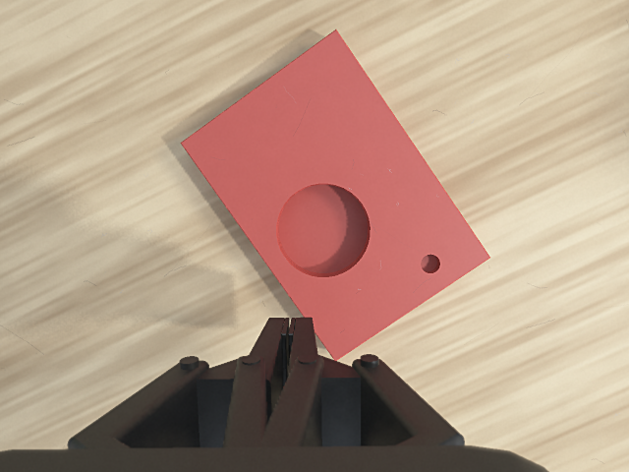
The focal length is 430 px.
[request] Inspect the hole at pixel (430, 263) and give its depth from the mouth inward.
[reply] 4mm.
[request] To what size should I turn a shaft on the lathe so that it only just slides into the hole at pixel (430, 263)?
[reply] 8mm.
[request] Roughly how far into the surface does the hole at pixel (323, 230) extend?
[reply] 10mm.
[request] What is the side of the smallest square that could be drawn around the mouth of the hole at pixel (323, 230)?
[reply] 37mm.
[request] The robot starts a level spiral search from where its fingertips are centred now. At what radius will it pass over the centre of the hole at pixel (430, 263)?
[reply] 59mm.
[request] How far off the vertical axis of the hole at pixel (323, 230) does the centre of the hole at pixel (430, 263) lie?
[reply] 44mm.
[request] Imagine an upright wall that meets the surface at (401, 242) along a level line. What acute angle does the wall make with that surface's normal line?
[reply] 0°.
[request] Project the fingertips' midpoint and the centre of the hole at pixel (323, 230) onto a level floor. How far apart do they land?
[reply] 40mm.
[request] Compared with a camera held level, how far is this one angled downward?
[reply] 85°.
